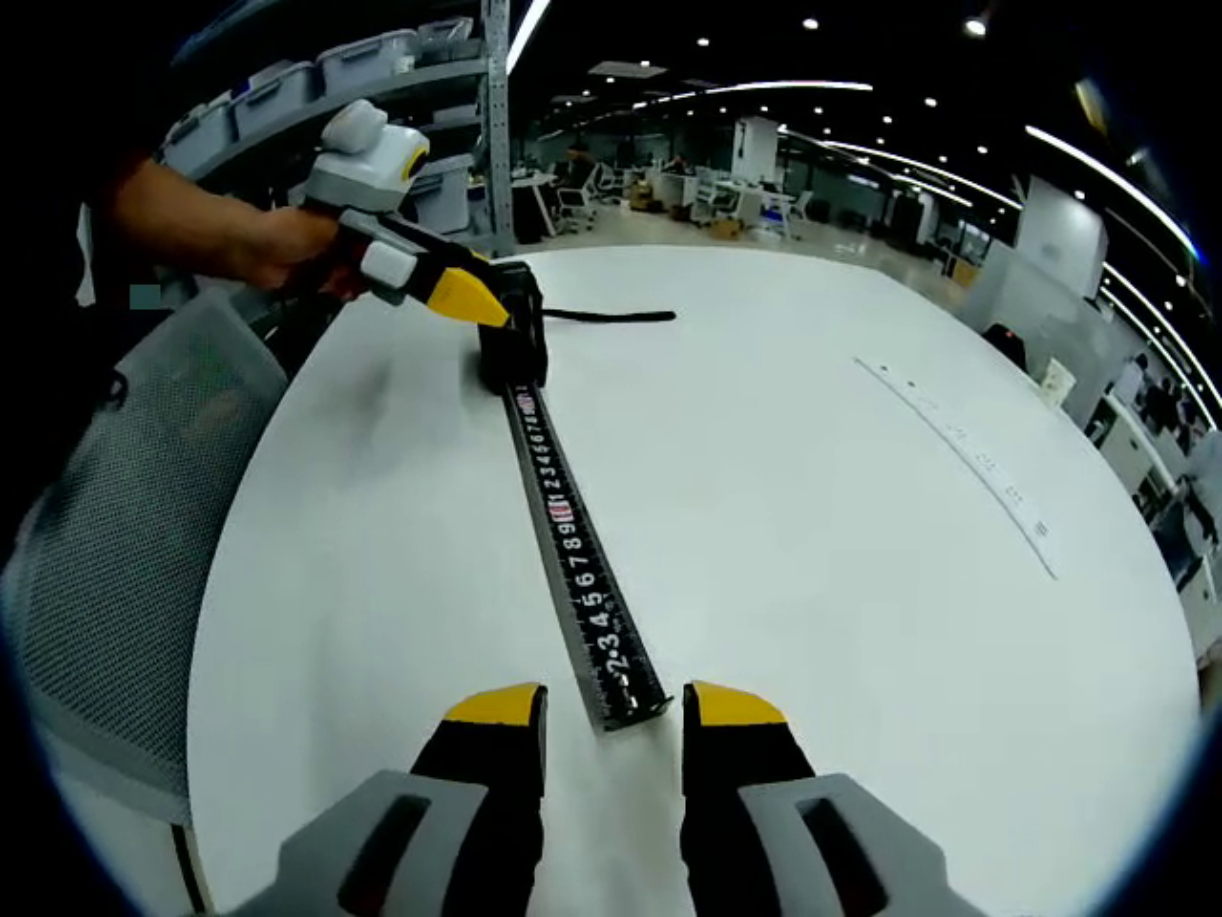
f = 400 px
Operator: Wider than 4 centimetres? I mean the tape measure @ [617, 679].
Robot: no
